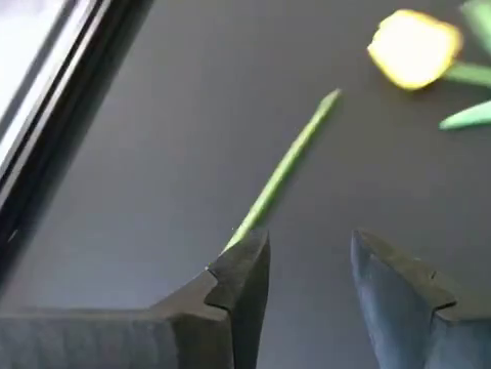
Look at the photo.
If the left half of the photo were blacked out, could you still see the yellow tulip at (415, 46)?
yes
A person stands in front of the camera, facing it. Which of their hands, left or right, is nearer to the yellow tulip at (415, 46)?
left
